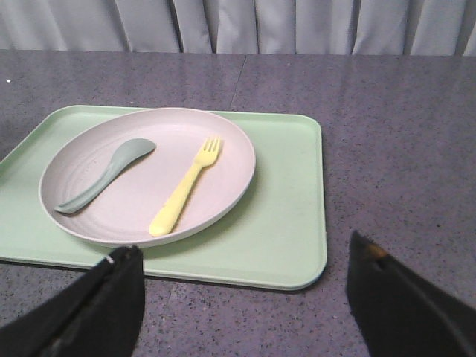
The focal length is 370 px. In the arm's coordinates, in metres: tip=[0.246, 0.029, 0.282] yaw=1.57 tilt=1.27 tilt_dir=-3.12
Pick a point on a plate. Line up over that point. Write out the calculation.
Plate: at (116, 219)
Where the gripper would land: below the image
Error right in the image ≈ -0.136 m
Error up in the image ≈ 0.187 m
Image right, in the arm's axes = (cos(yaw), sin(yaw)) = (cos(1.57), sin(1.57)) = (0.001, 1.000)
Image up, in the arm's axes = (-sin(yaw), cos(yaw)) = (-1.000, 0.001)
Move = error right × image right + error up × image up = -0.136 × (0.001, 1.000) + 0.187 × (-1.000, 0.001) = (-0.187, -0.136) m
New position = tip + move = (0.246, 0.029) + (-0.187, -0.136) = (0.059, -0.107) m
Distance to move = √((-0.187)² + (-0.136)²) = 0.231 m
Already lined up (within 0.02 m)? 0.231 ≥ 0.02, so no
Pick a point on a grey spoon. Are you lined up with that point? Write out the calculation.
Grey spoon: at (132, 149)
Where the gripper would land: below the image
Error right in the image ≈ -0.136 m
Error up in the image ≈ 0.284 m
Image right, in the arm's axes = (cos(yaw), sin(yaw)) = (cos(1.57), sin(1.57)) = (0.001, 1.000)
Image up, in the arm's axes = (-sin(yaw), cos(yaw)) = (-1.000, 0.001)
Move = error right × image right + error up × image up = -0.136 × (0.001, 1.000) + 0.284 × (-1.000, 0.001) = (-0.284, -0.136) m
New position = tip + move = (0.246, 0.029) + (-0.284, -0.136) = (-0.038, -0.107) m
Distance to move = √((-0.284)² + (-0.136)²) = 0.315 m
Lined up (within 0.02 m)? 0.315 ≥ 0.02, so no
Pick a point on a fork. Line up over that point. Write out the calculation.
Fork: at (162, 223)
Where the gripper would land: below the image
Error right in the image ≈ -0.085 m
Error up in the image ≈ 0.170 m
Image right, in the arm's axes = (cos(yaw), sin(yaw)) = (cos(1.57), sin(1.57)) = (0.001, 1.000)
Image up, in the arm's axes = (-sin(yaw), cos(yaw)) = (-1.000, 0.001)
Move = error right × image right + error up × image up = -0.085 × (0.001, 1.000) + 0.170 × (-1.000, 0.001) = (-0.170, -0.085) m
New position = tip + move = (0.246, 0.029) + (-0.170, -0.085) = (0.076, -0.056) m
Distance to move = √((-0.170)² + (-0.085)²) = 0.190 m
Already lined up (within 0.02 m)? 0.190 ≥ 0.02, so no
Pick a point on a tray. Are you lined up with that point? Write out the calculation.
Tray: at (266, 245)
Where the gripper would land: below the image
Error right in the image ≈ 0.011 m
Error up in the image ≈ 0.150 m
Image right, in the arm's axes = (cos(yaw), sin(yaw)) = (cos(1.57), sin(1.57)) = (0.001, 1.000)
Image up, in the arm's axes = (-sin(yaw), cos(yaw)) = (-1.000, 0.001)
Move = error right × image right + error up × image up = 0.011 × (0.001, 1.000) + 0.150 × (-1.000, 0.001) = (-0.150, 0.011) m
New position = tip + move = (0.246, 0.029) + (-0.150, 0.011) = (0.096, 0.040) m
Distance to move = √((-0.150)² + 0.011²) = 0.150 m
Lined up (within 0.02 m)? 0.150 ≥ 0.02, so no
